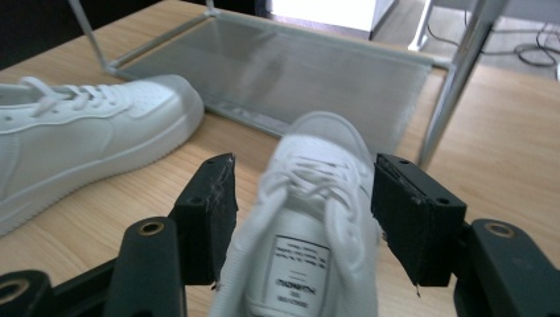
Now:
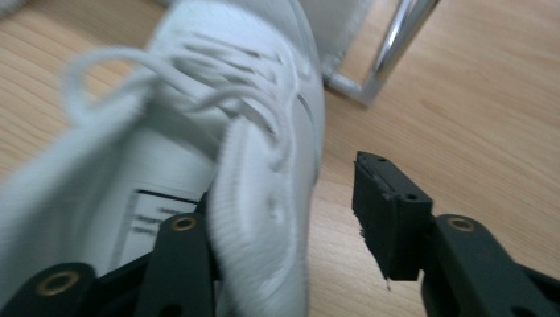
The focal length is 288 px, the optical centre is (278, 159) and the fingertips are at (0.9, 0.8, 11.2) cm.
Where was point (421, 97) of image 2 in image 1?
[459, 184]
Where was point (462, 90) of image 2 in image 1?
[495, 177]
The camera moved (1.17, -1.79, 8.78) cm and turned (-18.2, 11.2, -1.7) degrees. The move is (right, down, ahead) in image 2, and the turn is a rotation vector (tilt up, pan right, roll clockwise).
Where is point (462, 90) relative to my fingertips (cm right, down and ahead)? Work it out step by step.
Same point in image 1: (495, 177)
Lens distortion: small
With the camera's turn undone = (495, 177) rotated by (18.2, -11.2, 1.7) degrees = (422, 92)
Parallax in x = 422 − 462 = -40 px
Pixels from centre = 422 − 278 = 144 px
Depth = (focal length × move right − pixels from centre × move ahead) ÷ parallax = (288 × 1.17 − 144 × 8.78) ÷ (-40) = (336.96 − 1264.32) ÷ (-40) = -927.36 ÷ (-40) = 23.2 cm
Right of the camera ≈ 15.1 cm
Down from the camera ≈ -5.6 cm
Offset = (right, down, depth) − fingertips = (15.1, -5.6, 23.2) − (0.9, 0.8, 11.2) = (14.2, -6.4, 12.0) cm
Would the fingertips close on that exact spot? no
